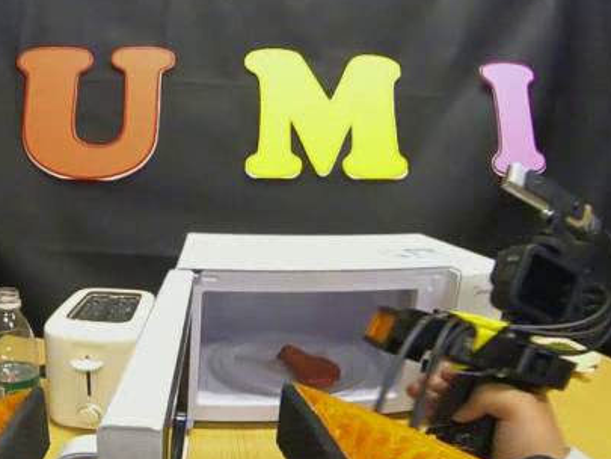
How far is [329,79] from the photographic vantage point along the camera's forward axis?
0.935m

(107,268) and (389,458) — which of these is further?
(107,268)

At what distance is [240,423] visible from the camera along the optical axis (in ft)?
1.843

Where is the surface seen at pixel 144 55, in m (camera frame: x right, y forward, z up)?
(-0.297, 0.826, 0.379)

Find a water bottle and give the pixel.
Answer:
(5, 345)

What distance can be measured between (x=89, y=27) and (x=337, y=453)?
94.0 cm

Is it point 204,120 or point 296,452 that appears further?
point 204,120

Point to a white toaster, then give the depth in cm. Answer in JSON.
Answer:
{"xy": [95, 352], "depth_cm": 47.6}

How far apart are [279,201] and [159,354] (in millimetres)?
678

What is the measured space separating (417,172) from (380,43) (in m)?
0.318

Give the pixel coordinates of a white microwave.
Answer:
(341, 254)

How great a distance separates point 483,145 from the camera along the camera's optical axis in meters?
0.989

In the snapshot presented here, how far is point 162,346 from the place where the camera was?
0.276 metres

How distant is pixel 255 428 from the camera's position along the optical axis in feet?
1.822

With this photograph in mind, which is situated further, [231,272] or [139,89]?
[139,89]

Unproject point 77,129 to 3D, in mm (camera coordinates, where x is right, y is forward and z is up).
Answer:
(-414, 795, 208)

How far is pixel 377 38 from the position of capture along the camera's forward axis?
95.4 cm

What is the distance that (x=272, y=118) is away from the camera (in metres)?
0.909

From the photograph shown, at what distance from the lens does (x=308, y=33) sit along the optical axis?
0.917m

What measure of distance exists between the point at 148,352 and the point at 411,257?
39.1cm
